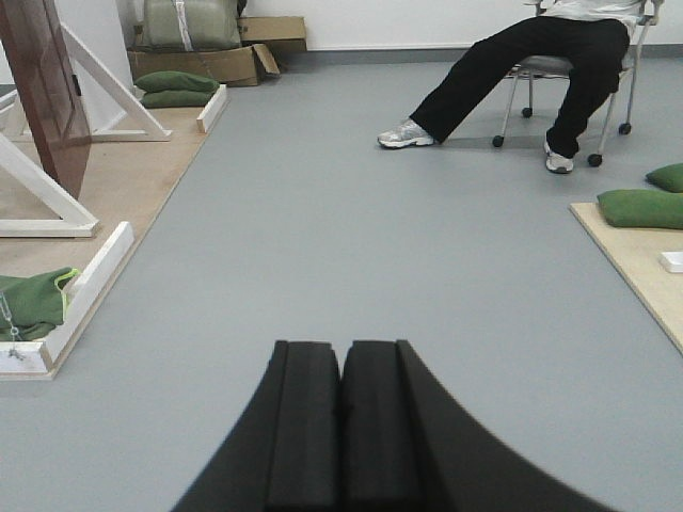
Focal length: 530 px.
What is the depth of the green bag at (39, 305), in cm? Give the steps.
Real span: about 16.3 cm
Opposite edges: (39, 274), (39, 337)
Apparent span = 337 - 274 = 63 px
Depth = focal length * real span / apparent span = 530 * 16.3 / 63 = 137.1 cm
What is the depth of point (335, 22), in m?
3.921
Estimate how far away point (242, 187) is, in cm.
228.2
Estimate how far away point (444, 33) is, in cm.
396.1
